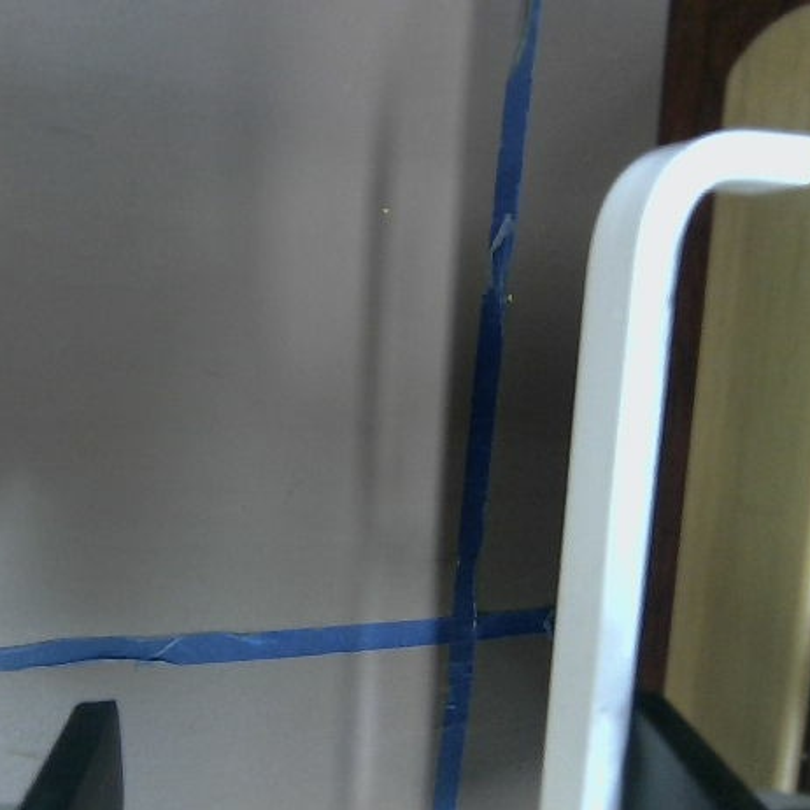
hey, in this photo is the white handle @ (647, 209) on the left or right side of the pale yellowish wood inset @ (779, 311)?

left

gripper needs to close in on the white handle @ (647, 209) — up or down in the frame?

up

